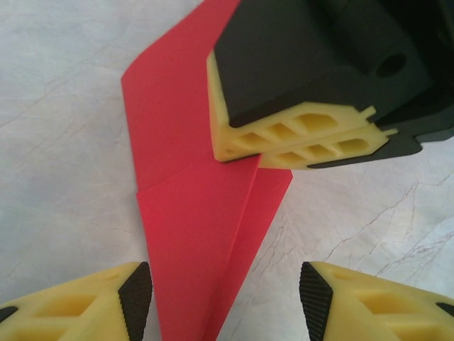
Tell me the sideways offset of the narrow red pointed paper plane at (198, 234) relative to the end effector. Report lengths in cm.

Left by 1.1 centimetres.

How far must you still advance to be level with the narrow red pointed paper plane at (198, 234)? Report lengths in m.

About 0.028 metres.

